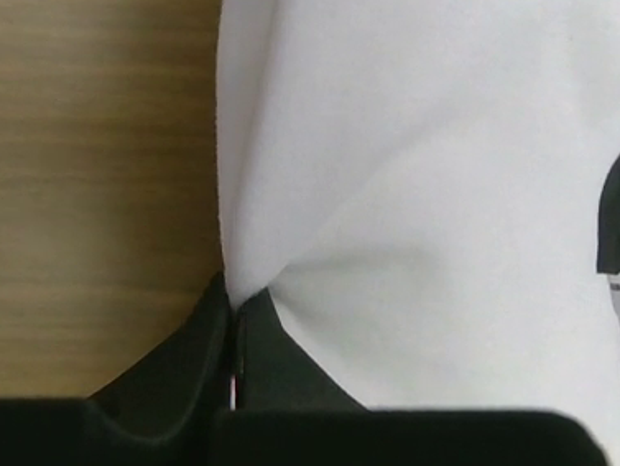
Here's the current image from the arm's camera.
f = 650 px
more remote of point (153, 420) and point (237, 40): point (237, 40)
point (247, 269) depth from viewpoint: 13.6 centimeters
farthest of point (260, 155) and point (566, 300): point (566, 300)
point (469, 61) depth: 15.6 centimeters
depth to point (323, 328): 16.7 centimeters
real distance point (323, 328) to point (260, 155): 5.4 centimeters
